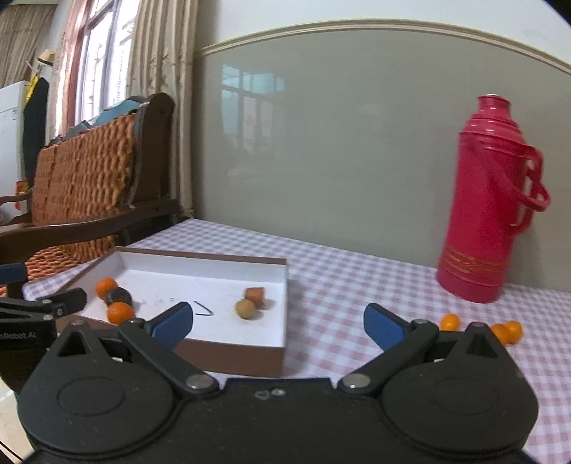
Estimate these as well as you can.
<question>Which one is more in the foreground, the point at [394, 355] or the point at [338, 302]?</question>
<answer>point at [394, 355]</answer>
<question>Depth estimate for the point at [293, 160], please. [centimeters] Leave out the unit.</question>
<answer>64.0</answer>
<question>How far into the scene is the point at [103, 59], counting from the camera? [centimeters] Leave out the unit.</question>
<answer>106.5</answer>
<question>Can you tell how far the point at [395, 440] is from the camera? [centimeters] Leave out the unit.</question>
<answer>3.6</answer>
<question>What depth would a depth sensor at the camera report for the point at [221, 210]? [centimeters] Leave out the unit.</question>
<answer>79.6</answer>
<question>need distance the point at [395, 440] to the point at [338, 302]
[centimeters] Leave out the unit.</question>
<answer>37.4</answer>
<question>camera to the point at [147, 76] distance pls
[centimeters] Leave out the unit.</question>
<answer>69.1</answer>
